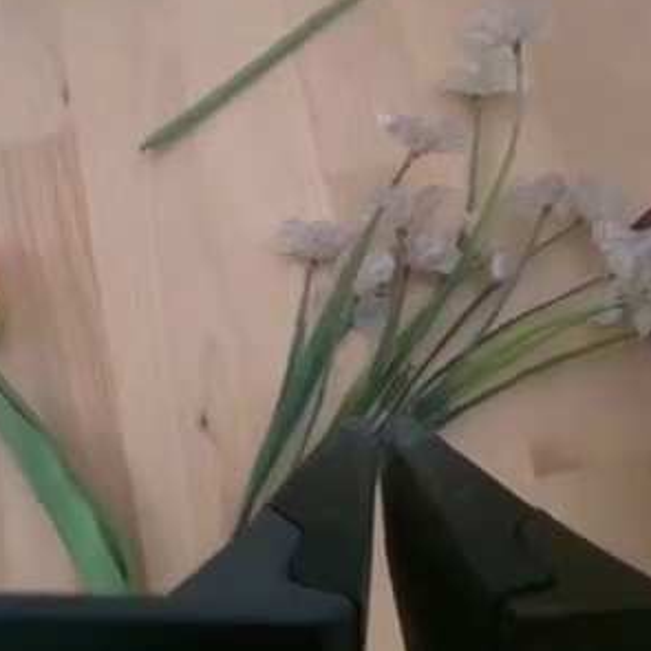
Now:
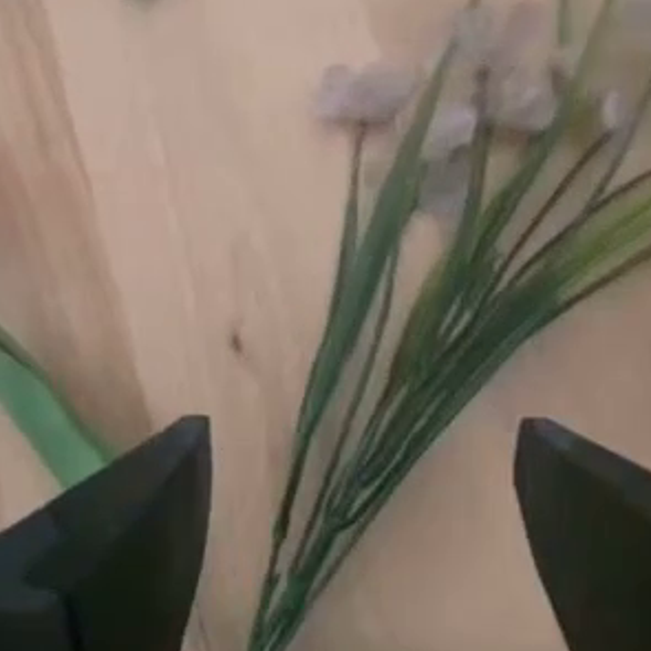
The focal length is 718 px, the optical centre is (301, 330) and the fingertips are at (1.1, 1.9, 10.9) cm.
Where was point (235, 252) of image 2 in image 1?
[206, 351]
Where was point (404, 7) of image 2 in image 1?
[349, 177]
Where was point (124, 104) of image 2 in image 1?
[132, 233]
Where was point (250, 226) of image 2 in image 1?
[220, 332]
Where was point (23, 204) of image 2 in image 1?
[47, 303]
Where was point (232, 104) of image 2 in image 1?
[214, 239]
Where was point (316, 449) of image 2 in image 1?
[259, 508]
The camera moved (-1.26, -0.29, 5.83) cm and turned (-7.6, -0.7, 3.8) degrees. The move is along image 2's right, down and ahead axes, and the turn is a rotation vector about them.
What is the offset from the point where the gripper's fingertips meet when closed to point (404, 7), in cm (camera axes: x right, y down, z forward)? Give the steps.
In image 1: (349, 177)
Lens distortion: small
Corrected for the turn = (349, 177) rotated by (7.6, 0.7, -3.8) degrees = (346, 70)
Disparity in y = 70 - 7 = 63 px
Pixels from centre = 70 - 330 = -260 px
Depth = (focal length * move down - pixels from centre * move ahead) / disparity = (718 * (-0.29) - (-260) * 5.83) / 63 = (-208.22 - (-1515.8)) / 63 = 1307.58 / 63 = 20.8 cm
Right of the camera = (x - centre x) * depth / focal length = (404 - 301) * 20.8 / 718 = 3.0 cm
Down from the camera = (y - centre y) * depth / focal length = (7 - 330) * 20.8 / 718 = -9.4 cm
Offset = (right, down, depth) - fingertips = (3.0, -9.4, 20.8) - (1.1, 1.9, 10.9) = (1.9, -11.3, 9.9) cm
Is that point where the fingertips would close? no
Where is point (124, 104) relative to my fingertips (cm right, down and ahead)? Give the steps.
In image 1: (132, 233)
Lens distortion: small
Corrected for the turn = (132, 233) rotated by (7.6, 0.7, -3.8) degrees = (128, 146)
Disparity in y = 146 - 104 = 42 px
Pixels from centre = 146 - 330 = -184 px
Depth = (focal length * move down - pixels from centre * move ahead) / disparity = (718 * (-0.29) - (-184) * 5.83) / 42 = (-208.22 - (-1072.72)) / 42 = 864.5 / 42 = 20.6 cm
Right of the camera = (x - centre x) * depth / focal length = (124 - 301) * 20.6 / 718 = -5.1 cm
Down from the camera = (y - centre y) * depth / focal length = (104 - 330) * 20.6 / 718 = -6.5 cm
Offset = (right, down, depth) - fingertips = (-5.1, -6.5, 20.6) - (1.1, 1.9, 10.9) = (-6.2, -8.4, 9.7) cm
Is that point where the fingertips would close? no
